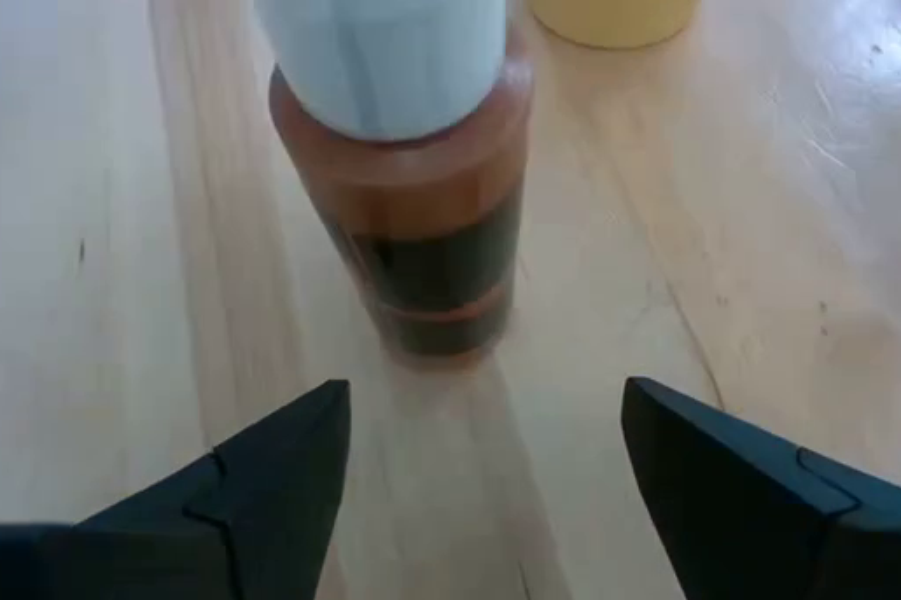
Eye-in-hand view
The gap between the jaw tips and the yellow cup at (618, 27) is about 119 mm.
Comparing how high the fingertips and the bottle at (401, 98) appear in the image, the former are lower.
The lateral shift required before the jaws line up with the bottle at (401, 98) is 15 mm to the left.
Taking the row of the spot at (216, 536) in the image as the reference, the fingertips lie above it.
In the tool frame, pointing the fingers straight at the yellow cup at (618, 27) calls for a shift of 38 mm to the right and 75 mm up.
